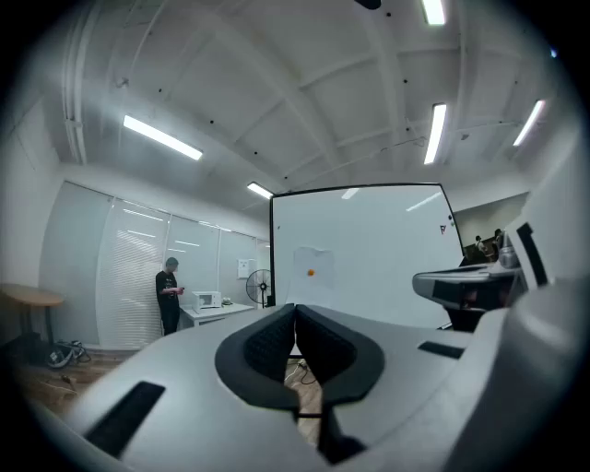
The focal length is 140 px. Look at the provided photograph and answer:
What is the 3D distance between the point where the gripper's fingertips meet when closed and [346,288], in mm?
634

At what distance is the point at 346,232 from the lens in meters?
0.73

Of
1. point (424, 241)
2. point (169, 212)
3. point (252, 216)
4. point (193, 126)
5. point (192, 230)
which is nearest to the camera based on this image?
point (424, 241)

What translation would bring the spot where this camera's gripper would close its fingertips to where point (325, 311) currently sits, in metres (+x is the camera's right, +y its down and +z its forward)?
(0.014, 0.001, -0.017)

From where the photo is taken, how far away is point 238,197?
12.248 ft

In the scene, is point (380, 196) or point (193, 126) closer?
point (380, 196)

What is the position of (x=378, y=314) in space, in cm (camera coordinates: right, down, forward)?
(42.1, 40.1, 58.8)

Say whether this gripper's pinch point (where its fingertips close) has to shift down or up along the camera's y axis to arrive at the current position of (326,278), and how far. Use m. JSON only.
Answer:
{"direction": "down", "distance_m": 0.165}

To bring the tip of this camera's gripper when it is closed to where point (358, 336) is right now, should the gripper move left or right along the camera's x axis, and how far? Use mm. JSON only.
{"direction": "right", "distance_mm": 24}

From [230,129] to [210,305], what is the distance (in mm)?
3312

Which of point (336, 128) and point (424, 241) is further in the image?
point (336, 128)

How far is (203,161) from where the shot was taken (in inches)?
101.71

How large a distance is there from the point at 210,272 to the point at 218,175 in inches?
93.31

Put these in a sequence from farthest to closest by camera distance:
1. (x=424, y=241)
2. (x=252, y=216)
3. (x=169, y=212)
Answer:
(x=252, y=216) → (x=169, y=212) → (x=424, y=241)

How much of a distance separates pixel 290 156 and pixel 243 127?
1245 mm

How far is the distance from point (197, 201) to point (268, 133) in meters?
2.16

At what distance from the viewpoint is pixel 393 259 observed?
0.65 metres

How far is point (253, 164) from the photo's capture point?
2.91 metres

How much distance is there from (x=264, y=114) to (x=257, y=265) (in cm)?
357.2

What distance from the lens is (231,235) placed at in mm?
3394

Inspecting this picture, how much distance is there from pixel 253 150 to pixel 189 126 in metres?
1.39

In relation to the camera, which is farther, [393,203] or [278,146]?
[278,146]

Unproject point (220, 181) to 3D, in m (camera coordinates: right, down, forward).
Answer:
(-1.991, -1.470, 3.327)

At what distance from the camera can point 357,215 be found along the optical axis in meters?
0.75

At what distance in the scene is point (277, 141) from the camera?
2599mm

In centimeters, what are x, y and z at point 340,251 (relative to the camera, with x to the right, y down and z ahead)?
(23.9, 8.1, 70.9)

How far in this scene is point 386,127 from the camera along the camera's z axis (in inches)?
84.65
